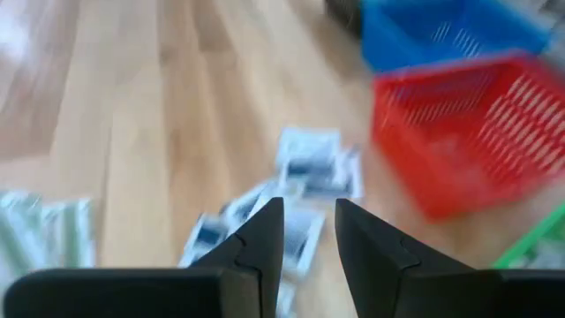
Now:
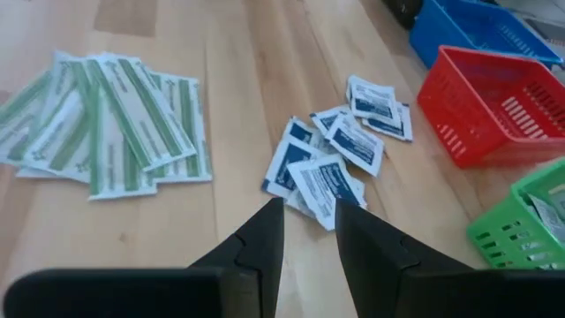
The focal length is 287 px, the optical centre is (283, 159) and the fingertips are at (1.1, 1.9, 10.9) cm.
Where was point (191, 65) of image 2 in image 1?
[86, 179]
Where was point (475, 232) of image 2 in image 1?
out of view
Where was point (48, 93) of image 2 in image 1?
out of view
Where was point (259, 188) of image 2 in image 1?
out of view
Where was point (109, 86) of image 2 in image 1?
out of view
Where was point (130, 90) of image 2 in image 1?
out of view
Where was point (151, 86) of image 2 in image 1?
[25, 229]
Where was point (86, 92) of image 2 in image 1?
out of view
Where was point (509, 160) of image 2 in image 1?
[498, 200]
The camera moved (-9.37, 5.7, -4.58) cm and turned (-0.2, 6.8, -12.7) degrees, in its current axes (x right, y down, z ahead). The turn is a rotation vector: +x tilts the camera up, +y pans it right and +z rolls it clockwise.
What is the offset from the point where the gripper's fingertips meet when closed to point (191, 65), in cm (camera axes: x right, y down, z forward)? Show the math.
Same point in image 1: (86, 179)
Lens distortion: small
Corrected for the turn = (86, 179) rotated by (0.2, -6.8, 12.7) degrees = (32, 128)
Disparity in x = 32 - 191 = -159 px
Pixels from centre = 32 - 283 = -251 px
Depth = (focal length * move right - pixels from centre * move ahead) / disparity = (287 * (-9.37) - (-251) * (-4.58)) / (-159) = (-2689.19 - 1149.58) / (-159) = -3838.77 / (-159) = 24.1 cm
Right of the camera = (x - centre x) * depth / focal length = (191 - 283) * 24.1 / 287 = -7.7 cm
Down from the camera = (y - centre y) * depth / focal length = (65 - 159) * 24.1 / 287 = -7.9 cm
Offset = (right, down, depth) - fingertips = (-7.7, -7.9, 24.1) - (1.1, 1.9, 10.9) = (-8.8, -9.8, 13.2) cm
Between the fingers? no
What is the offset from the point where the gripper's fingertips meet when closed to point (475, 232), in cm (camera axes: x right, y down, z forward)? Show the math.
Same point in image 1: out of view, so can't triangulate
Depth by eye: about 21.5 cm
Right of the camera: about 14.6 cm
Down from the camera: about 5.5 cm
Offset = (right, down, depth) - fingertips = (14.6, 5.5, 21.5) - (1.1, 1.9, 10.9) = (13.5, 3.6, 10.6) cm
Between the fingers? no
